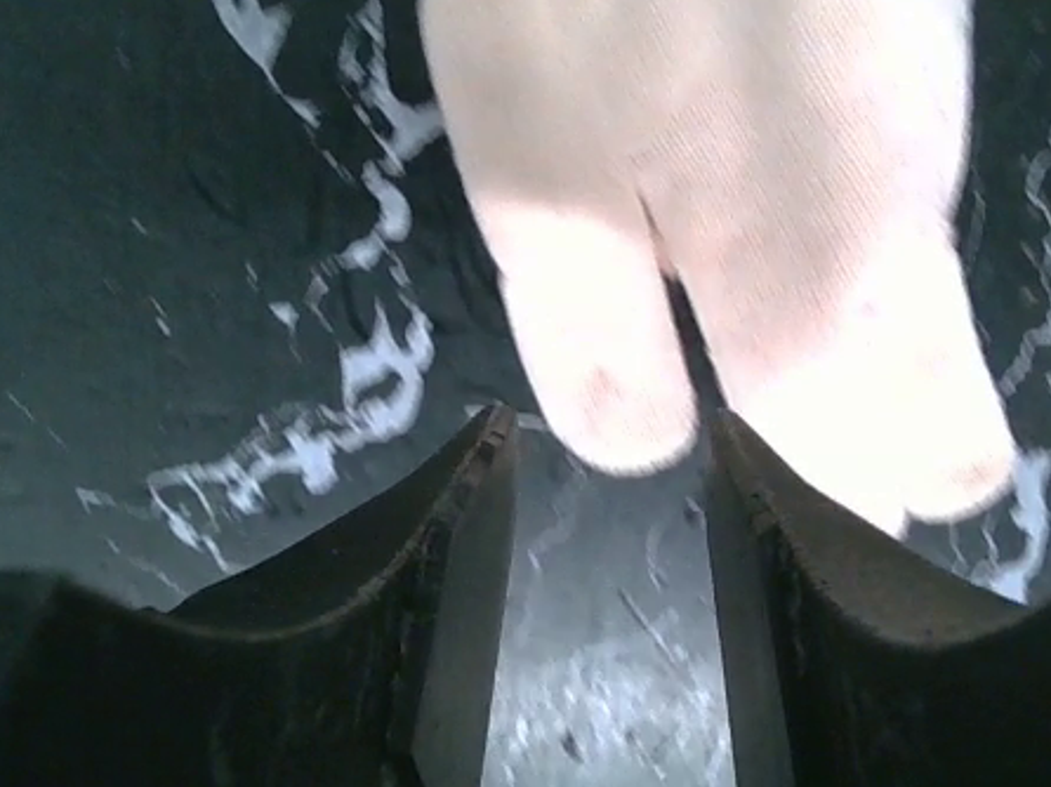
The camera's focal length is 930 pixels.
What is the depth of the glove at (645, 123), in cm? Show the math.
Real span ~ 9.7 cm
Edge pixels: (465, 187), (970, 9)
Span in pixels = sqrt((970 - 465)**2 + (187 - 9)**2) = 535 px
Distance from the camera = focal length * real span / span in pixels = 930 * 9.7 / 535 = 16.9 cm
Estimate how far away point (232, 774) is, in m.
0.05
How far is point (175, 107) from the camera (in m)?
0.17
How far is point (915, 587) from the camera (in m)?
0.08
